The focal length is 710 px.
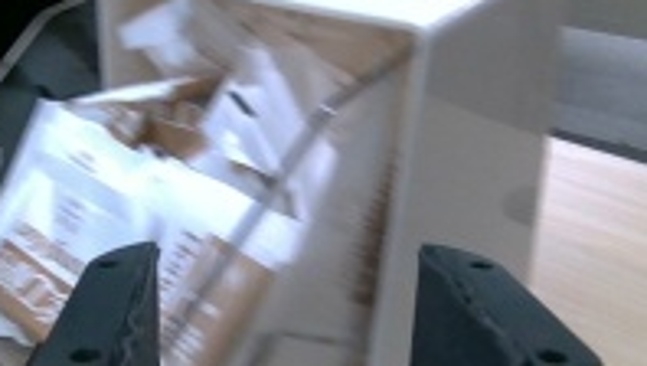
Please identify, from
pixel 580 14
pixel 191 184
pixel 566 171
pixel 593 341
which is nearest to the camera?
pixel 191 184

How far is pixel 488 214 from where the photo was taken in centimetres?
22.3

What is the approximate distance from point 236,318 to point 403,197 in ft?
0.169

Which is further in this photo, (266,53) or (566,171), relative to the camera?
(566,171)

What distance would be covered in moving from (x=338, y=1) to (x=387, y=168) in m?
0.044

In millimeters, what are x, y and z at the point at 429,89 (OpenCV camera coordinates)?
(24, -21, 175)

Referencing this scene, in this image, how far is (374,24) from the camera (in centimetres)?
17.7

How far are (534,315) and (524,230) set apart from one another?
6.67 inches

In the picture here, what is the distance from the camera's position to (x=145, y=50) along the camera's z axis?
0.254m

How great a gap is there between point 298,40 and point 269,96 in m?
0.054

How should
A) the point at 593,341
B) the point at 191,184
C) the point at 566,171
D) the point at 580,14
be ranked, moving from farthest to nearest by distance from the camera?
the point at 580,14, the point at 566,171, the point at 593,341, the point at 191,184

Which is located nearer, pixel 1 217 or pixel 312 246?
pixel 312 246

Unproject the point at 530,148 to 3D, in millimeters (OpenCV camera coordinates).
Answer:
(62, -10, 229)

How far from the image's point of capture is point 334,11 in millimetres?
182

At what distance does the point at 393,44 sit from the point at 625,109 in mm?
1755

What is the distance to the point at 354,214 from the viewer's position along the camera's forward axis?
0.593ft

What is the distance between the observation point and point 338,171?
0.170 meters

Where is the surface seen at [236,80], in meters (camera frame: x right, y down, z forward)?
(-0.026, -0.030, 0.213)

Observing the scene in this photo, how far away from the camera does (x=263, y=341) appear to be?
171 millimetres

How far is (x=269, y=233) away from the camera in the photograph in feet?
0.566

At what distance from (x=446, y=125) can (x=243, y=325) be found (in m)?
0.071

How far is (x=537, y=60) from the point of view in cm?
21.2
